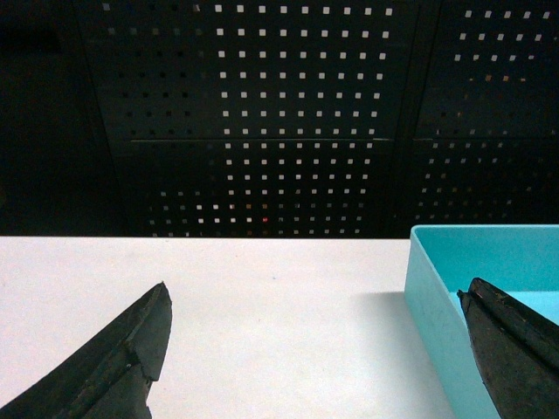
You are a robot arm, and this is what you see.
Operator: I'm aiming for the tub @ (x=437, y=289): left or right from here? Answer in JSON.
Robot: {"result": "right"}
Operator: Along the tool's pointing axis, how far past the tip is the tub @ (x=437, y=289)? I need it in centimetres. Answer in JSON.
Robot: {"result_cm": 18.4}
